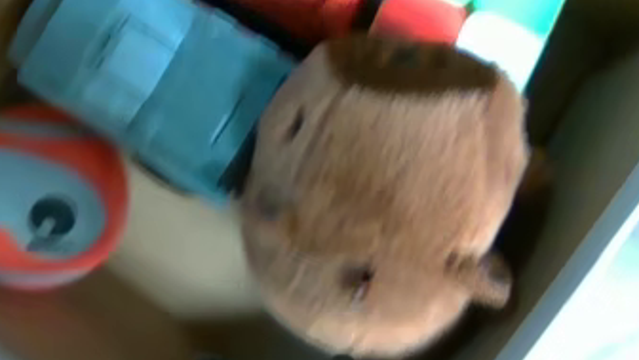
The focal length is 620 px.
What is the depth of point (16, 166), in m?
0.18
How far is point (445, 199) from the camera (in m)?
0.14
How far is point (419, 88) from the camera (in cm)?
14.1
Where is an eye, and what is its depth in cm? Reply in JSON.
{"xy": [52, 216], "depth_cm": 18.1}
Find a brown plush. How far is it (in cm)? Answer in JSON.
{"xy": [388, 164], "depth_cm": 14.0}
